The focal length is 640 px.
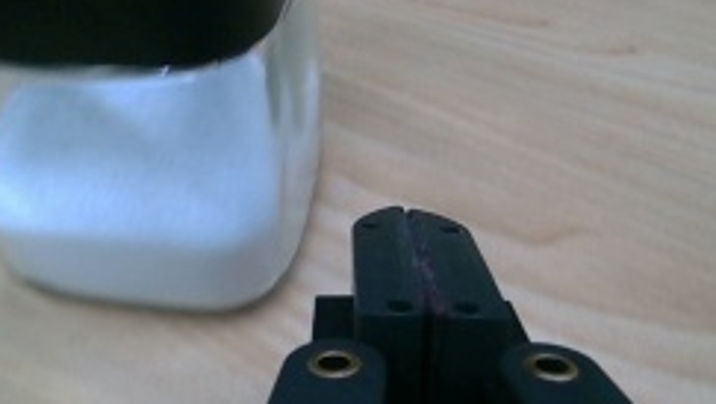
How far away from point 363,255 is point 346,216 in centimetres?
7.8

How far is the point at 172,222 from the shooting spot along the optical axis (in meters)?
0.12

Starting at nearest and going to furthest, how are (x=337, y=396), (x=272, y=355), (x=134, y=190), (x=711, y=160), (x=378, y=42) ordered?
(x=337, y=396), (x=134, y=190), (x=272, y=355), (x=711, y=160), (x=378, y=42)

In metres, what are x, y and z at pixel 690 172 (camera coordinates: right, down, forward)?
(0.095, -0.008, 0.184)

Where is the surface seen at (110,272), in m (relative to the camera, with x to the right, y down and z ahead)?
(-0.053, 0.015, 0.137)

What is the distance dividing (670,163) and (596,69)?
5.0 cm

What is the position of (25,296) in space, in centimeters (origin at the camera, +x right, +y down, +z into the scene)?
(-8.0, 2.3, 15.1)

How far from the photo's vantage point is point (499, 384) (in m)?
0.07

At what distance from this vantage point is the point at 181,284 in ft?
0.45

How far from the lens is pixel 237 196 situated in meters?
0.12

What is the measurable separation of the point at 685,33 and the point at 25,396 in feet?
0.79

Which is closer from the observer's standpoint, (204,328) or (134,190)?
(134,190)

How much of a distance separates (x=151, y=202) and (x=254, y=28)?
0.131ft

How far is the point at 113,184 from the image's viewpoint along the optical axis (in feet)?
0.39

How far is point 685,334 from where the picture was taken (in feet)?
0.47

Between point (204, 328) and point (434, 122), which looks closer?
point (204, 328)

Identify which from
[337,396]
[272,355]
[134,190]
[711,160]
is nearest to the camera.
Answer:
[337,396]

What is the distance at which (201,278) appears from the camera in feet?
0.44

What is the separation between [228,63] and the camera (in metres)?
0.10

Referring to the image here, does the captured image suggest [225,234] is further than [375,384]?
Yes

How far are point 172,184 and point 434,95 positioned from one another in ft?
0.38

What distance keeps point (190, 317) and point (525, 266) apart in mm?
82

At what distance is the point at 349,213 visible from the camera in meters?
0.17
